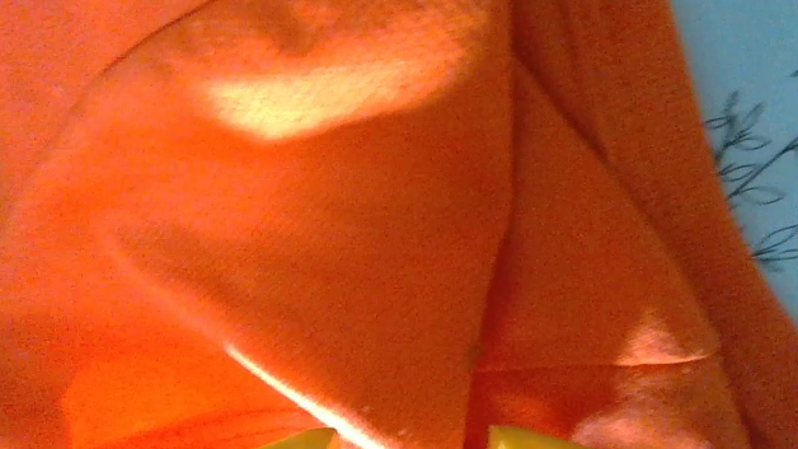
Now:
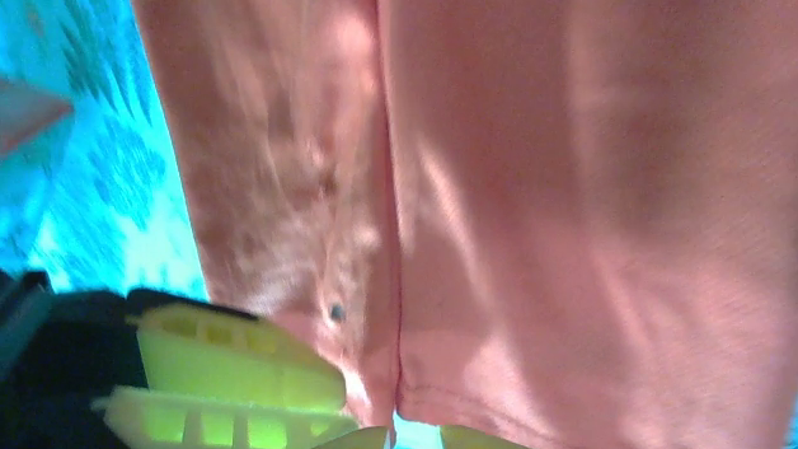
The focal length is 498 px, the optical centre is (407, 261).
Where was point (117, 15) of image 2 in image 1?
out of view
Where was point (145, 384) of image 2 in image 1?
out of view
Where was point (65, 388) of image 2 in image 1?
out of view
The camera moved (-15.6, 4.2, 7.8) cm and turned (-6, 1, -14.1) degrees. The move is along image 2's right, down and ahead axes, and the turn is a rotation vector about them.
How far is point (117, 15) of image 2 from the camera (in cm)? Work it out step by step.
In image 1: out of view, so can't triangulate
Depth by eye ~ 20.5 cm
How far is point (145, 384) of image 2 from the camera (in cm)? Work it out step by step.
In image 1: out of view, so can't triangulate
Depth by eye ~ 13.8 cm
